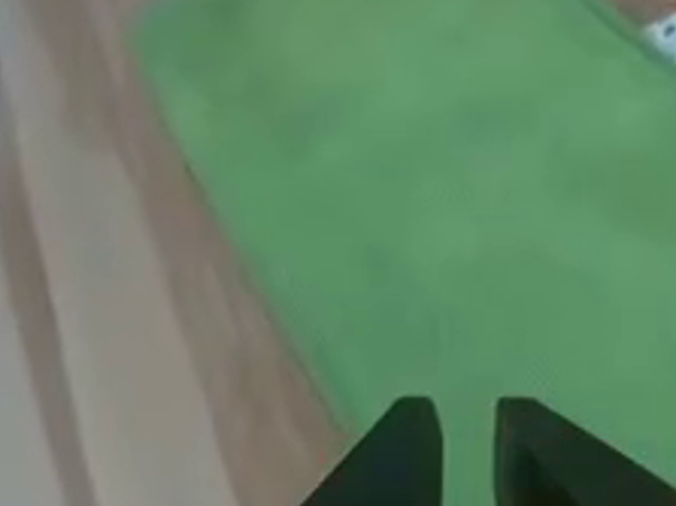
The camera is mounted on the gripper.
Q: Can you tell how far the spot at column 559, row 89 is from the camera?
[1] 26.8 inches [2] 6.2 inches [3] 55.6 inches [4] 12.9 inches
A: 4
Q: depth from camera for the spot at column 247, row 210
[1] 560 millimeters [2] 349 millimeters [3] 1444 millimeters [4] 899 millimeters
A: 2
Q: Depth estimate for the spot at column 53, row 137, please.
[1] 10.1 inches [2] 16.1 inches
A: 2
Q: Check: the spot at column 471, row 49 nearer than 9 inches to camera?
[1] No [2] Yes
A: 1
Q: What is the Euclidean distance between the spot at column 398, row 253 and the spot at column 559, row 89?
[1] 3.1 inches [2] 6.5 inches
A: 1
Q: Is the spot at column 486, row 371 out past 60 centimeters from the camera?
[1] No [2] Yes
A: 1
